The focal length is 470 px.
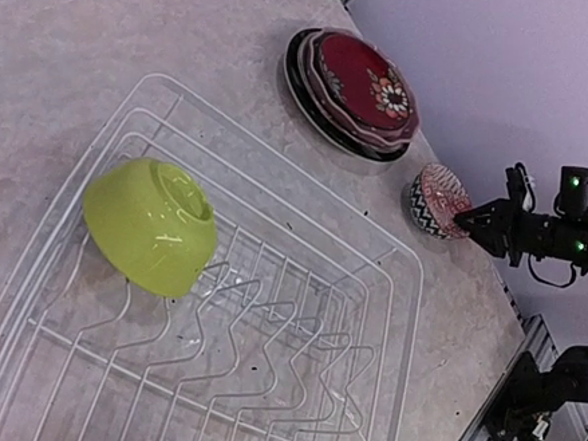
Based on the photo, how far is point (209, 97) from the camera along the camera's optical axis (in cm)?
52.7

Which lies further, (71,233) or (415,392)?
(415,392)

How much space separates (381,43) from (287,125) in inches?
15.56

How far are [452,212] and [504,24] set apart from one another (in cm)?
34.9

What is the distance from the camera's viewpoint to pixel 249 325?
1.446ft

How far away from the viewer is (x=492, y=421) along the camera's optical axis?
590 millimetres

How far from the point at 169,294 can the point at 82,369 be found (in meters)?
0.10

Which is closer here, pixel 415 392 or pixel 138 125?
pixel 138 125

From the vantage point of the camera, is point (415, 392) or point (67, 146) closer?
point (67, 146)

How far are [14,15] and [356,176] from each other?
1.529 ft

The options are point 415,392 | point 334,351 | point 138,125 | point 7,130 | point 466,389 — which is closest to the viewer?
point 7,130

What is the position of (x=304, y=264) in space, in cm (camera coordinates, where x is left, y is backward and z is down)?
(-1.2, -51.2, 4.8)

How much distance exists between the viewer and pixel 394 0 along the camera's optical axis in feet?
2.68

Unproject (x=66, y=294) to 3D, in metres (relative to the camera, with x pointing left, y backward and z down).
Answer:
(0.185, -0.350, 0.056)

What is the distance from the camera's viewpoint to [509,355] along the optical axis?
691mm

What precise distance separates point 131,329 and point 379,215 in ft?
1.20

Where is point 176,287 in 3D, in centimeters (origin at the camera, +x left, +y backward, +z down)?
(8.4, -32.6, 4.6)

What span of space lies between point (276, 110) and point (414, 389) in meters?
0.38

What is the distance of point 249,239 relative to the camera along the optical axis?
1.581 ft

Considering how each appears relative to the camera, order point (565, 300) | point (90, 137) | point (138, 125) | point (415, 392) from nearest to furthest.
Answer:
point (90, 137) < point (138, 125) < point (415, 392) < point (565, 300)

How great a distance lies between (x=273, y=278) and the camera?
0.48 m

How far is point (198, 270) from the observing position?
34.1cm

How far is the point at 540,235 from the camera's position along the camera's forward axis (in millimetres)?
565
